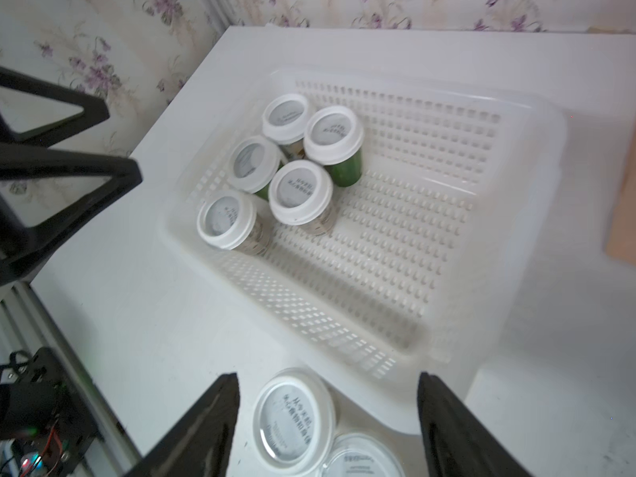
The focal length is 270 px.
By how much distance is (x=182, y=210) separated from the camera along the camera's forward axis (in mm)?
330

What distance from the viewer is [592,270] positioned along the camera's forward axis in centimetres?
24.5

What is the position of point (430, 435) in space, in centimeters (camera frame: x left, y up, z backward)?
(-3.5, -5.7, -8.3)

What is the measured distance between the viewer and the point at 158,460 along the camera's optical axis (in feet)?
0.203

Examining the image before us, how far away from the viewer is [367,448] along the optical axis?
0.205 m

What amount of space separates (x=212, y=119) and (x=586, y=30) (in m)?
0.631

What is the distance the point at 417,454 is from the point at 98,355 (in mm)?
450

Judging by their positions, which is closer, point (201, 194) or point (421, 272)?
point (421, 272)

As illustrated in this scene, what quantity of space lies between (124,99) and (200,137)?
0.733 feet

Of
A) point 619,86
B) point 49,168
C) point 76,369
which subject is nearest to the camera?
point 49,168

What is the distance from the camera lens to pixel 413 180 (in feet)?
1.110

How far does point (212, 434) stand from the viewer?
74mm

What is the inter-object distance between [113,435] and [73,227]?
0.334m

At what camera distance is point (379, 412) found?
17.0 cm

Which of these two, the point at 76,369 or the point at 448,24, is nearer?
the point at 76,369

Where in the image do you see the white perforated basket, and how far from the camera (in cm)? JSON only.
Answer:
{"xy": [413, 227], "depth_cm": 31.5}

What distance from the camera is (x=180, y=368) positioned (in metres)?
0.350

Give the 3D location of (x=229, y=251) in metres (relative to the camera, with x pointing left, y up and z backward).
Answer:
(0.106, -0.015, -0.325)
